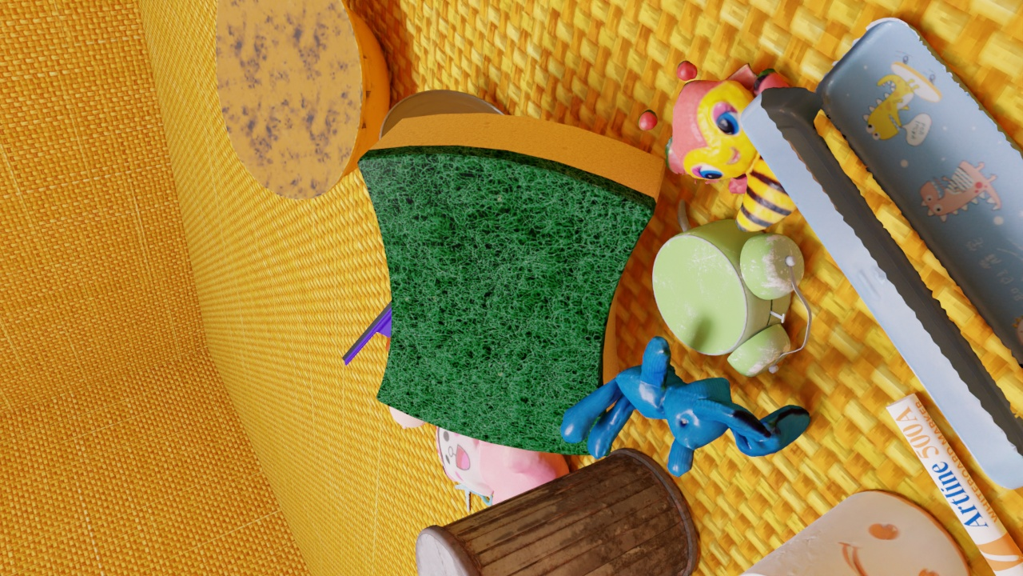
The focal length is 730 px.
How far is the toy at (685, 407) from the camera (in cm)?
47.3
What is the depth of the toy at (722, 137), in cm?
41.9
